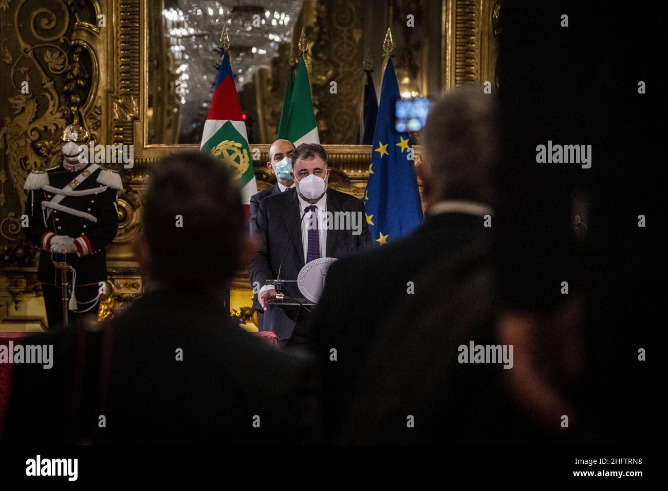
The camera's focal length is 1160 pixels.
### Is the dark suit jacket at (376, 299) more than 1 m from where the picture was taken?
yep

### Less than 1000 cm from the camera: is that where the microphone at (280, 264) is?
yep

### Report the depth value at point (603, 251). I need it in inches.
141.8

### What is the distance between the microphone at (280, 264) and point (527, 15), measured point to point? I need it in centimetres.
190.0

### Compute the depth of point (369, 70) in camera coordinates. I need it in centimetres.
675.2

